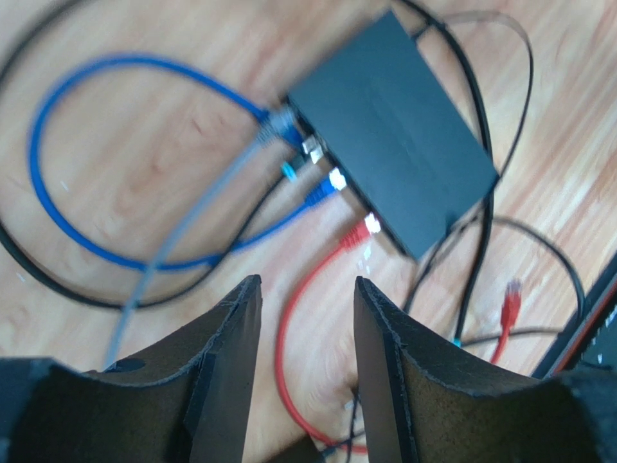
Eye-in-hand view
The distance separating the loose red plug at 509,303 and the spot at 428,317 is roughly 8 centimetres.
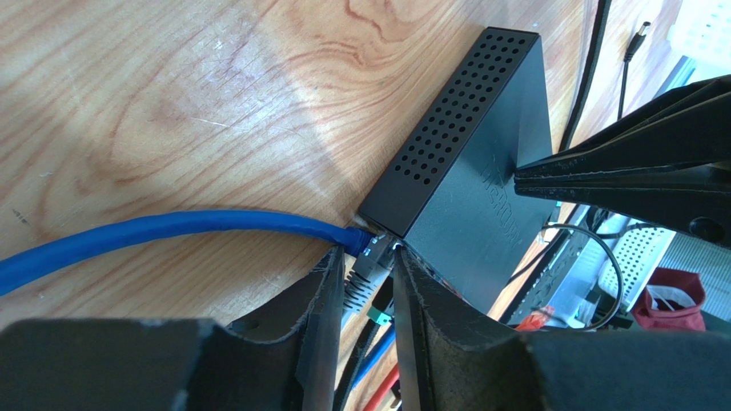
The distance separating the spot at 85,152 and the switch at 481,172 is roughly 14 centimetres.
